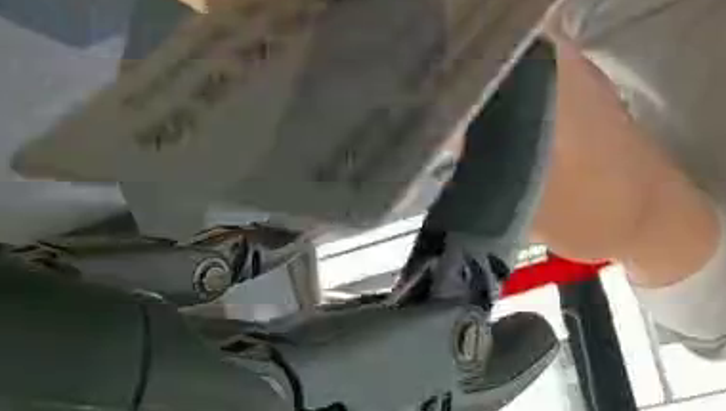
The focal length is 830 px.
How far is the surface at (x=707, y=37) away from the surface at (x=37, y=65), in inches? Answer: 72.8 in.
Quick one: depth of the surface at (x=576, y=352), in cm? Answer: 344.6 cm.
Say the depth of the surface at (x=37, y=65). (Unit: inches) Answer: 85.2 in.
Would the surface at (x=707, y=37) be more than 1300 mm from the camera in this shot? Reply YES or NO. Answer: NO.
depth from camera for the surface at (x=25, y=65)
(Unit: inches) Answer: 84.8 in.
